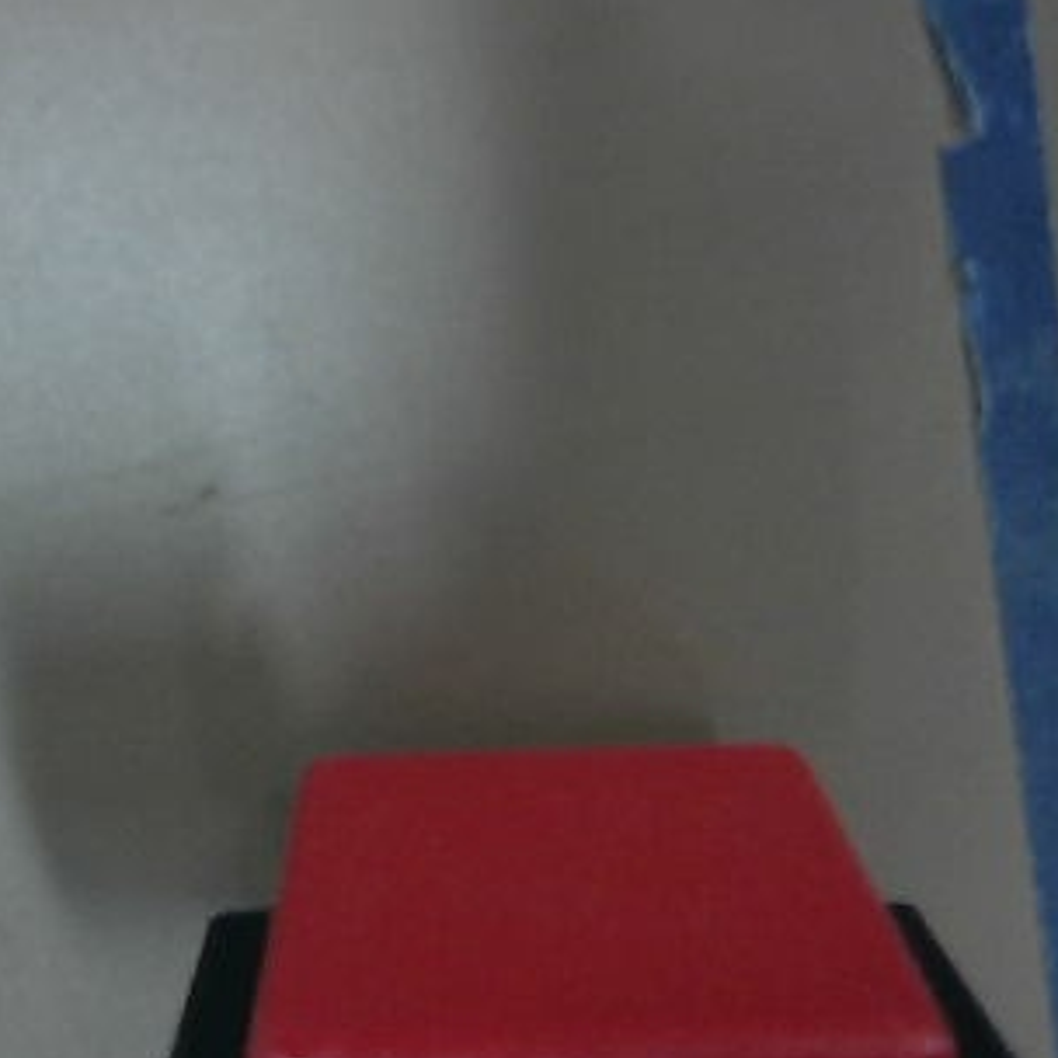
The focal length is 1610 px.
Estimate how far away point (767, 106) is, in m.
0.151
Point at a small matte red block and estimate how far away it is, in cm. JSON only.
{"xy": [600, 969], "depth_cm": 11.9}
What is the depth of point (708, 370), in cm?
15.6
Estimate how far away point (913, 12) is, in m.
0.149
